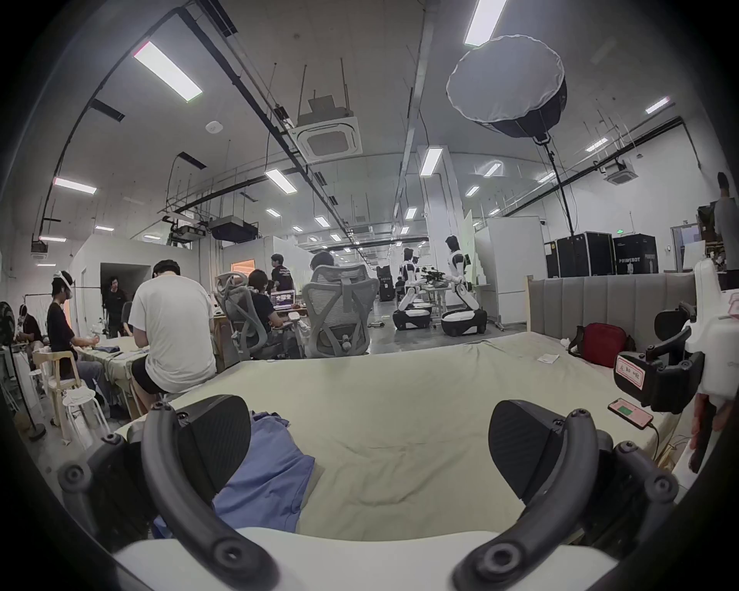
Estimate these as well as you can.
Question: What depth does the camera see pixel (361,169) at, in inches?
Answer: The depth is 257 in.

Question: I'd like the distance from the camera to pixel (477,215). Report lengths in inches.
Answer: Looks like 271 in.

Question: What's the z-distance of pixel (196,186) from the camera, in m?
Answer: 5.29 m.

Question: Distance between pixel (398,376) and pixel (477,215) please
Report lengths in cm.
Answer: That's roughly 772 cm.

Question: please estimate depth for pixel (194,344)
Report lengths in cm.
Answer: Somewhere near 91 cm.

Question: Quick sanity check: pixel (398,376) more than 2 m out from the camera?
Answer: no

